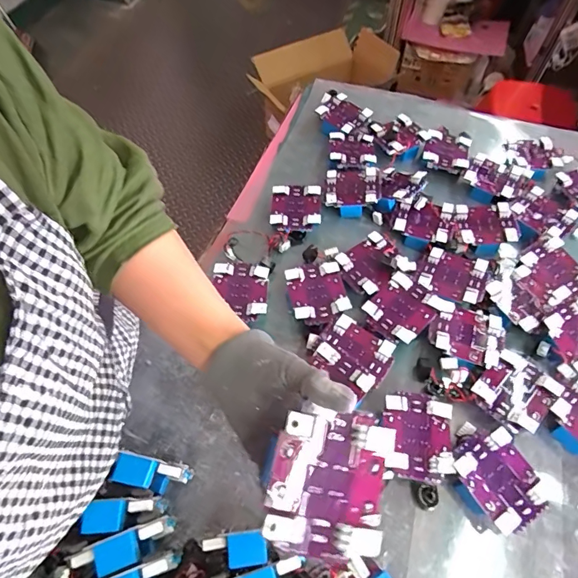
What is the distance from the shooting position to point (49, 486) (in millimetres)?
294

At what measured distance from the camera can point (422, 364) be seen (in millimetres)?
580

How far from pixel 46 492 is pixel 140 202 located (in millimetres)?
238

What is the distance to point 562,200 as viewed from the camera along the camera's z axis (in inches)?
29.24

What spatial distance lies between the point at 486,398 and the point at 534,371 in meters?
0.078

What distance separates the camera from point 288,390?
1.092 ft

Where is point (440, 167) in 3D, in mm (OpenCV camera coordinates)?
(280, -224, 783)

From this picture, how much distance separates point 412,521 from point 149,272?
16.05 inches

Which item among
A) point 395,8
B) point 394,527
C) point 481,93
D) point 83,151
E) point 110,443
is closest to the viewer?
point 83,151

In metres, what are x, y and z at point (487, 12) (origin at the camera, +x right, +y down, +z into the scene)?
(0.970, -1.353, 2.076)

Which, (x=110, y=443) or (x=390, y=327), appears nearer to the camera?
(x=110, y=443)

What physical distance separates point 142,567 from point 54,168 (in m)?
0.363

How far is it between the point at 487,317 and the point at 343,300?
0.675ft

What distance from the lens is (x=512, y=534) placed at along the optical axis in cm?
47.8

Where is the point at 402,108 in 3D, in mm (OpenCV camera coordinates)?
(238, -378, 889)

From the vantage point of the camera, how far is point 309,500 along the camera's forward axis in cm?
29.6

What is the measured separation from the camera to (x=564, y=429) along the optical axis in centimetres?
52.5

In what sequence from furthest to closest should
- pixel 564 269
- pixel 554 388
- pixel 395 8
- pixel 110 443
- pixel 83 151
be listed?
pixel 395 8 > pixel 564 269 > pixel 554 388 > pixel 110 443 > pixel 83 151

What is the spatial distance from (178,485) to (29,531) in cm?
26.4

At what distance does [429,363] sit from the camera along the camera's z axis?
1.894ft

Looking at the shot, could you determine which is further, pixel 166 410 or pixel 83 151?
pixel 166 410

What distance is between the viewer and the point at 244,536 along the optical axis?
0.411 metres

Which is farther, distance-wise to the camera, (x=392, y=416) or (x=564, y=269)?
(x=564, y=269)
